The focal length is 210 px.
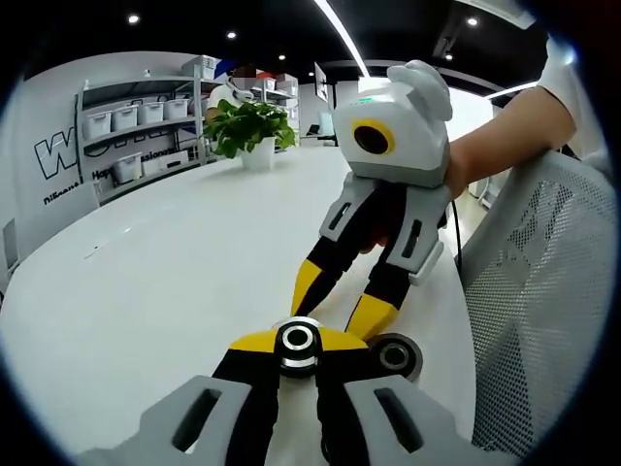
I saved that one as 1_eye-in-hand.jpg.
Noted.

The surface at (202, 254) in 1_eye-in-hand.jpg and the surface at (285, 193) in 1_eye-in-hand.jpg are 0.259m apart.
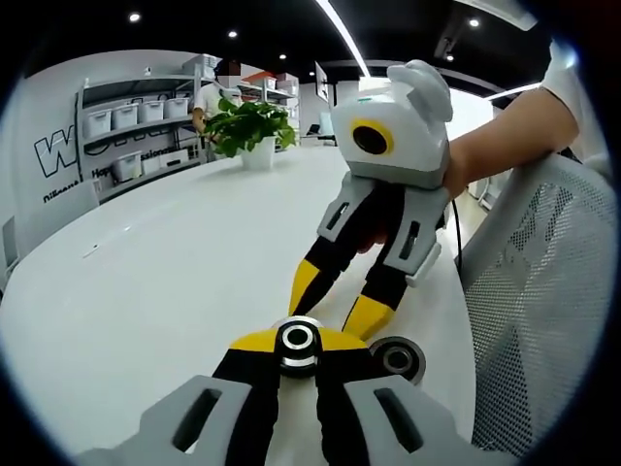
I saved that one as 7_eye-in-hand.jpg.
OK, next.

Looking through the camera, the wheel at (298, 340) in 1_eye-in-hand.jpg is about 0.122m away.
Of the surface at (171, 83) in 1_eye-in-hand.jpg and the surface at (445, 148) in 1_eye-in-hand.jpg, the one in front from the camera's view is the surface at (445, 148) in 1_eye-in-hand.jpg.
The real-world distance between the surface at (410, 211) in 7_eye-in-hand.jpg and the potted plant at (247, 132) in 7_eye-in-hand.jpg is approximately 0.701m.
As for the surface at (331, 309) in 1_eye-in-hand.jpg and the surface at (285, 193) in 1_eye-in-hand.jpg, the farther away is the surface at (285, 193) in 1_eye-in-hand.jpg.
